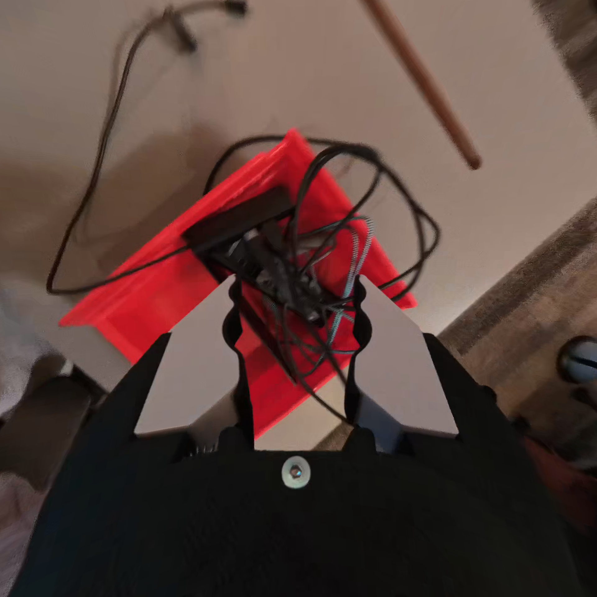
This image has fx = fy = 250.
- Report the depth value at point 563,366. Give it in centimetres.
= 122.6
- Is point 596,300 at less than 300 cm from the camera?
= yes
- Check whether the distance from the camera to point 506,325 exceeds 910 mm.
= yes
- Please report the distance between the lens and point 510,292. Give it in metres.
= 1.165
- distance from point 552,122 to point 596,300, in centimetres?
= 141.3
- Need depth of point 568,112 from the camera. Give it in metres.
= 0.351
